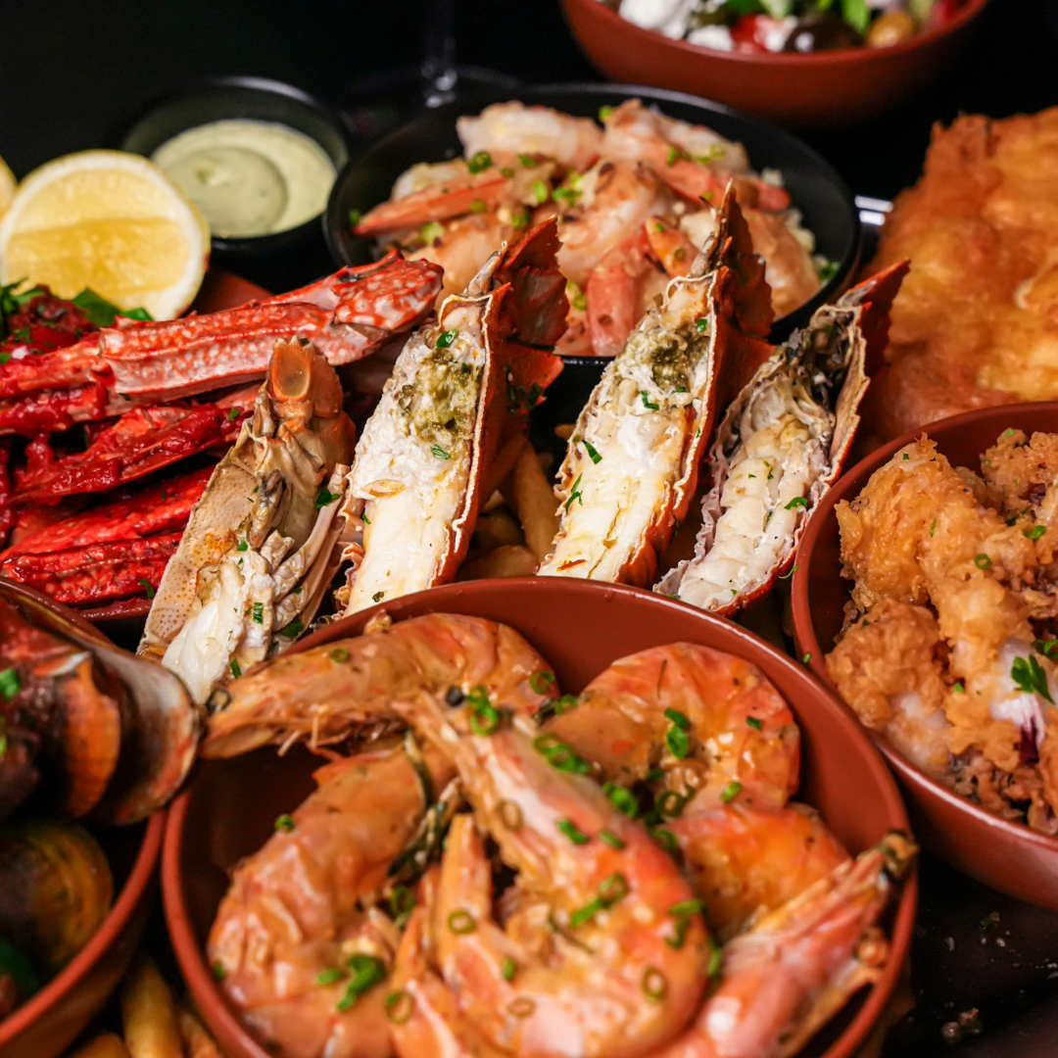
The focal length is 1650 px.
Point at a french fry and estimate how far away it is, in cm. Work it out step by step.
Position in the image: (533, 503)
Endpoints: (521, 450), (543, 557)
Apparent span = √((543 - 521)² + (557 - 450)²) = 109 px
Actual span ≈ 3.4 cm
Depth = focal length × actual span / apparent span = 1650 × 3.4 / 109 = 51.5 cm
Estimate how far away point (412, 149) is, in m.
0.67
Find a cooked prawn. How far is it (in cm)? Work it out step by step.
Position in the image: (374, 680)
Endpoints: (210, 718), (530, 649)
Apparent span = √((530 - 210)² + (718 - 649)²) = 327 px
Actual span ≈ 8.0 cm
Depth = focal length × actual span / apparent span = 1650 × 8.0 / 327 = 40.4 cm
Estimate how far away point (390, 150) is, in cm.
66.3
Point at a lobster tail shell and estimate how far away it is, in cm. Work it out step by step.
Position in the image: (817, 461)
Endpoints: (702, 604), (896, 264)
Apparent span = √((896 - 702)² + (604 - 264)²) = 391 px
Actual span ≈ 12.0 cm
Depth = focal length × actual span / apparent span = 1650 × 12.0 / 391 = 50.6 cm
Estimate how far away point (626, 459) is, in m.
0.49
